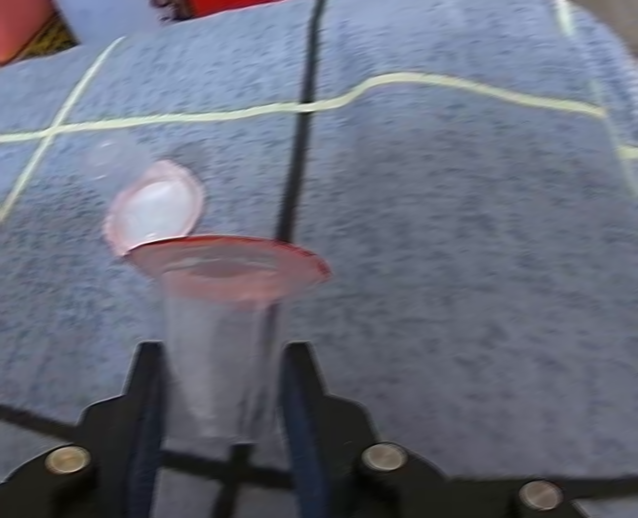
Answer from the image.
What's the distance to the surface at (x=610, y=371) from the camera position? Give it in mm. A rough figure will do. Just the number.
139
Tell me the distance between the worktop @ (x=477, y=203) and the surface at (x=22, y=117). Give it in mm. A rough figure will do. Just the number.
292
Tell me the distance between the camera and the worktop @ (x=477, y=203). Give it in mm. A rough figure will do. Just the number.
183
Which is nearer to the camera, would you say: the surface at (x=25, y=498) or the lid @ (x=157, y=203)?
surface at (x=25, y=498)
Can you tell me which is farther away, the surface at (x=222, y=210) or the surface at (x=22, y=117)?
surface at (x=22, y=117)
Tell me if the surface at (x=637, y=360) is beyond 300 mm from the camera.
no
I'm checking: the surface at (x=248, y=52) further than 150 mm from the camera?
yes
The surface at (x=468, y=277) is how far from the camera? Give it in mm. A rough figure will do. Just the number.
165
